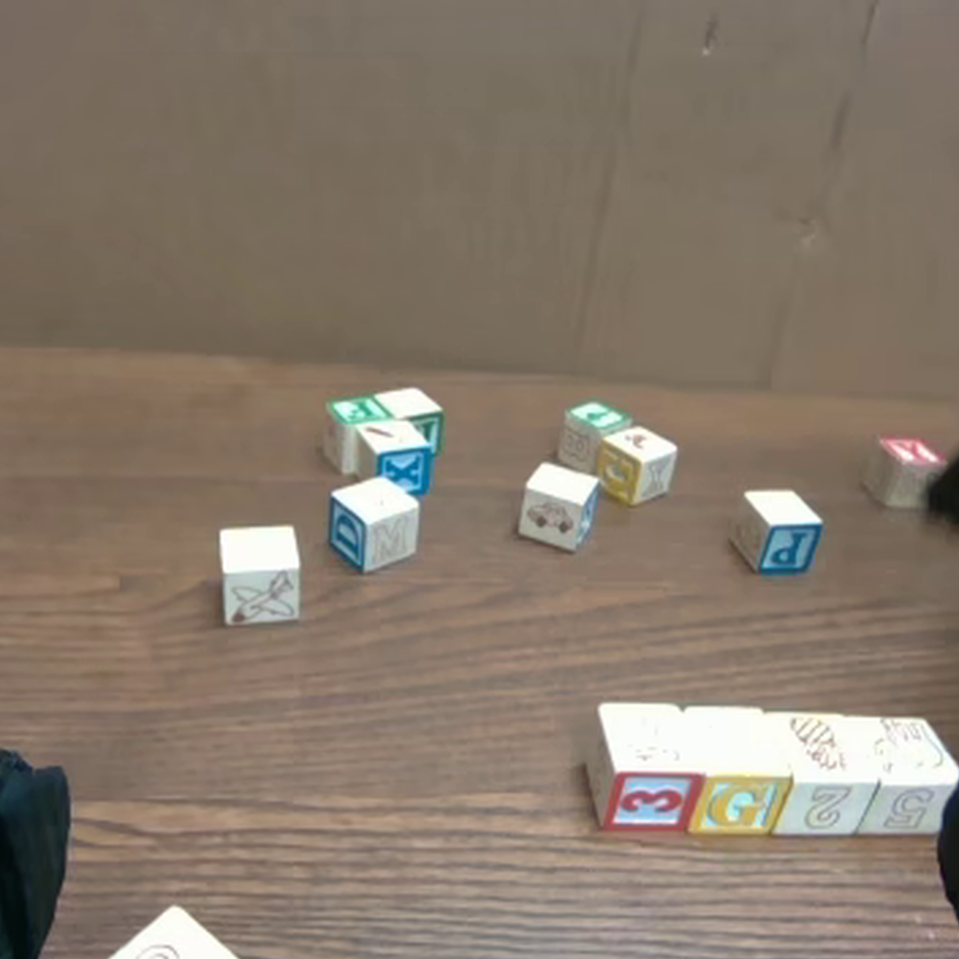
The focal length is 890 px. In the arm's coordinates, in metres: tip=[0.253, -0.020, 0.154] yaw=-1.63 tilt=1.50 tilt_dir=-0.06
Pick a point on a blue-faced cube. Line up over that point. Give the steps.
Blue-faced cube: at (397, 457)
Going straight down, the gripper lands: below the image
Error right in the image ~ -0.021 m
Error up in the image ~ 0.339 m
Image right, in the arm's axes = (cos(yaw), sin(yaw)) = (cos(-1.63), sin(-1.63)) = (-0.059, -0.998)
Image up, in the arm's axes = (-sin(yaw), cos(yaw)) = (0.998, -0.059)
Move = error right * image right + error up * image up = -0.021 * (-0.059, -0.998) + 0.339 * (0.998, -0.059) = (0.340, 0.001) m
Target = tip + move = (0.253, -0.020) + (0.340, 0.001) = (0.593, -0.019) m
Distance to move = sqrt(0.340**2 + 0.001**2) = 0.340 m
Lined up before the move (within 0.02 m)? 0.340 >= 0.02, so no
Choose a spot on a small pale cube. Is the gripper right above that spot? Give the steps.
Small pale cube: at (561, 498)
Going straight down, the gripper lands: below the image
Error right in the image ~ 0.060 m
Error up in the image ~ 0.308 m
Image right, in the arm's axes = (cos(yaw), sin(yaw)) = (cos(-1.63), sin(-1.63)) = (-0.059, -0.998)
Image up, in the arm's axes = (-sin(yaw), cos(yaw)) = (0.998, -0.059)
Move = error right * image right + error up * image up = 0.060 * (-0.059, -0.998) + 0.308 * (0.998, -0.059) = (0.304, -0.078) m
Target = tip + move = (0.253, -0.020) + (0.304, -0.078) = (0.557, -0.098) m
Distance to move = sqrt(0.304**2 + (-0.078)**2) = 0.314 m
Lined up (within 0.02 m)? 0.314 >= 0.02, so no
